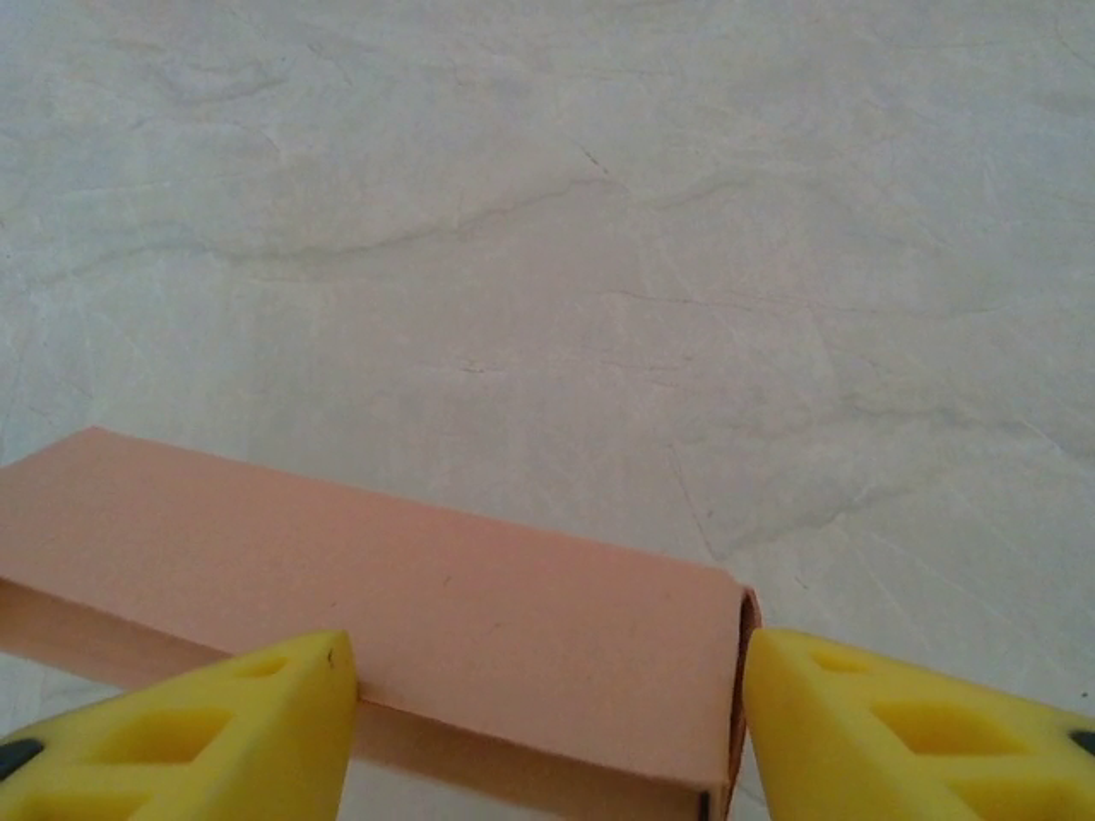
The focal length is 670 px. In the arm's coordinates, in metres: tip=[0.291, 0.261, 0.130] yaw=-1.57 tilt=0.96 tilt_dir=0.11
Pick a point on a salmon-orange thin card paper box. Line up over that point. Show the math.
Salmon-orange thin card paper box: pixel (550, 671)
Going straight down, the gripper lands at: (553, 669)
Error right in the image: about -0.001 m
Error up in the image: about 0.000 m
Image right, in the arm's axes = (cos(yaw), sin(yaw)) = (cos(-1.57), sin(-1.57)) = (0.001, -1.000)
Image up, in the arm's axes = (-sin(yaw), cos(yaw)) = (1.000, 0.001)
Move = error right * image right + error up * image up = -0.001 * (0.001, -1.000) + 0.000 * (1.000, 0.001) = (0.000, 0.001) m
New position = tip + move = (0.291, 0.261) + (0.000, 0.001) = (0.291, 0.262) m
Length of the move = sqrt(0.000^2 + 0.001^2) = 0.001 m
Already lined up (within 0.02 m)? 0.001 < 0.02, so yes
